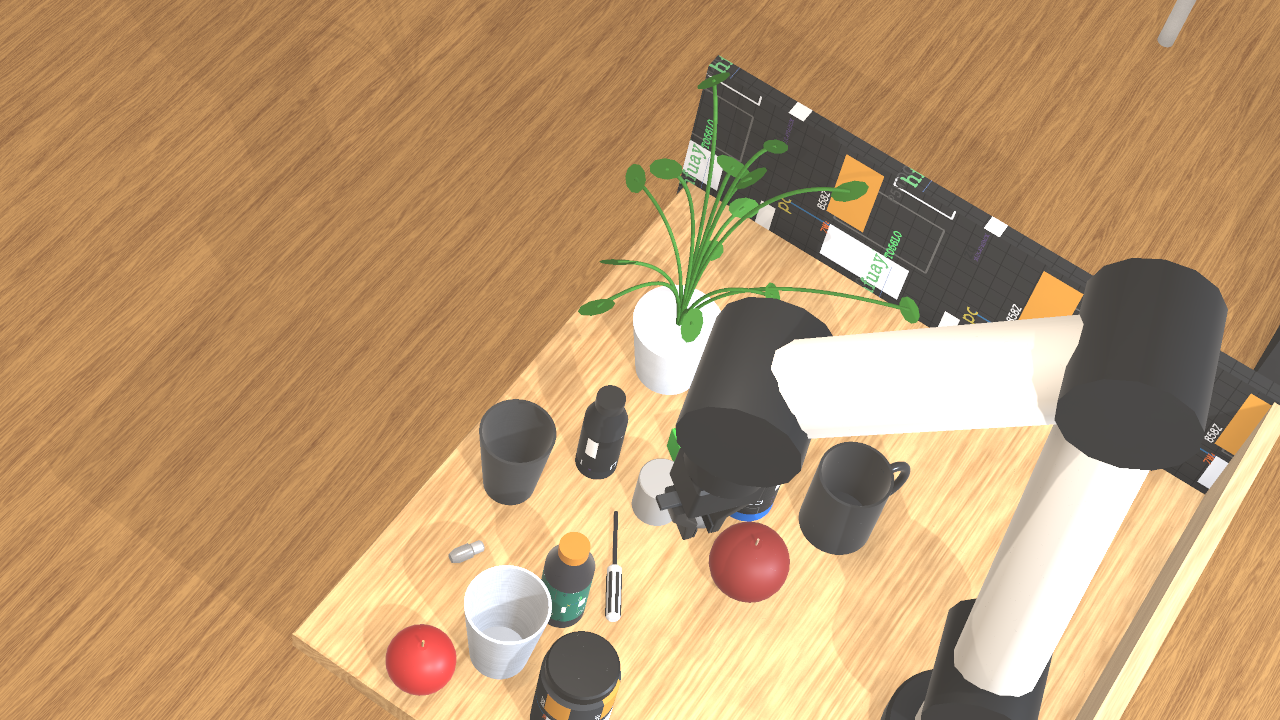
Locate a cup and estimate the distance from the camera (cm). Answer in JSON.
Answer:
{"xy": [515, 443], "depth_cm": 208.7}

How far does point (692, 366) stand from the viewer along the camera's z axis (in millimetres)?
2123

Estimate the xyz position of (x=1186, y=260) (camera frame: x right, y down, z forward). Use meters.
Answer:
(0.863, -0.157, 3.193)

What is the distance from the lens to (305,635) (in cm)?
197.3

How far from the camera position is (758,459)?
159.3cm

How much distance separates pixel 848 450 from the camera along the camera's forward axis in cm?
207.6

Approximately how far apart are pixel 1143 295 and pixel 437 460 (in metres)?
1.53

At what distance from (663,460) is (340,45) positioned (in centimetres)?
136.3

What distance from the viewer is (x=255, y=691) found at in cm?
258.0

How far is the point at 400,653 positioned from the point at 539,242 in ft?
3.97

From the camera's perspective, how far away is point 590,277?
301.2 centimetres

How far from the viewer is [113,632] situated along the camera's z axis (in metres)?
2.60

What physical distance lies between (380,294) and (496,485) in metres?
0.95

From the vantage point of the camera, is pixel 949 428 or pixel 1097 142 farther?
pixel 1097 142

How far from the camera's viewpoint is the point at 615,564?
6.721 ft

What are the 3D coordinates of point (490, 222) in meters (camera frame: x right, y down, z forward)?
(-0.225, -0.207, 3.043)

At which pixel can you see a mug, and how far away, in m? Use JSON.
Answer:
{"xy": [853, 485], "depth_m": 2.128}

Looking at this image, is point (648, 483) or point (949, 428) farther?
point (648, 483)

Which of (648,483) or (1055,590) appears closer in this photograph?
(1055,590)
